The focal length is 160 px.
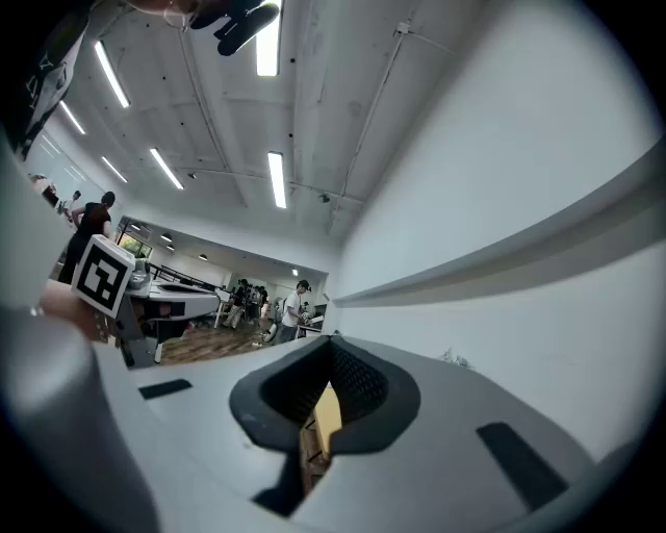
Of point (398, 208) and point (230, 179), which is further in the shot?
point (230, 179)

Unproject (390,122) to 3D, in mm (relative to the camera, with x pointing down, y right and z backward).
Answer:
(-1501, 626, -1318)

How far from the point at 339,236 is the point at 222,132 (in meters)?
3.333

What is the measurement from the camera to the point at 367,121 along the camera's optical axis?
1329mm

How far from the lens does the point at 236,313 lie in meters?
3.938

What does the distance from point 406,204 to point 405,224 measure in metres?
0.189

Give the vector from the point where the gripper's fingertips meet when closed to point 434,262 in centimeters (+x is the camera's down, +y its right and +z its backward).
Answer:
(-4.2, 54.0, -63.5)

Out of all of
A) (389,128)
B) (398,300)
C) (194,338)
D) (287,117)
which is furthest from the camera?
(194,338)

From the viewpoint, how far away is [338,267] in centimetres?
382.1

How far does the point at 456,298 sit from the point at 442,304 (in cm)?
9.9

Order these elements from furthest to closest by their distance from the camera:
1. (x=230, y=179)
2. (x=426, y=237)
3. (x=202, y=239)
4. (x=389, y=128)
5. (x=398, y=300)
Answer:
1. (x=202, y=239)
2. (x=230, y=179)
3. (x=389, y=128)
4. (x=398, y=300)
5. (x=426, y=237)

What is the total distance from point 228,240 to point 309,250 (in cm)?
205.5

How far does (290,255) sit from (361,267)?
2.221 metres

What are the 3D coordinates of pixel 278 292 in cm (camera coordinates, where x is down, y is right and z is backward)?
(102.5, -178.5, -492.9)

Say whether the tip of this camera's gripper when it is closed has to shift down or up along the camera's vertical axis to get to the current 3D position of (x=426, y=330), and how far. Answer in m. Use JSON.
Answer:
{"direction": "down", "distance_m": 0.381}

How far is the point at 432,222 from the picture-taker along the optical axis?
820mm

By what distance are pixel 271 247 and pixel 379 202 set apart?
9.082 ft

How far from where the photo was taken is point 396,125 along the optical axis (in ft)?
4.351

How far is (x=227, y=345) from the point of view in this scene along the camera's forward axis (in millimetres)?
2566

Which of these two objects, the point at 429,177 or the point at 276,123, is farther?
the point at 276,123

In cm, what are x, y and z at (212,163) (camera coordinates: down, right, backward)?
(-215.0, -266.7, -265.1)

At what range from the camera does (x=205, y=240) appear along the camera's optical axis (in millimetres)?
3365

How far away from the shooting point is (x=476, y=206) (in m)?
0.519

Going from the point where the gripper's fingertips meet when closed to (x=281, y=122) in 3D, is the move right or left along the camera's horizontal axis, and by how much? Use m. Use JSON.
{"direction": "left", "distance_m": 0.721}

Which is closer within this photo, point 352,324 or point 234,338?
point 352,324

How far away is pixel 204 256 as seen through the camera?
4651 millimetres

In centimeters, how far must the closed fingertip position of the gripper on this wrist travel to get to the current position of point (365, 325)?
182.5
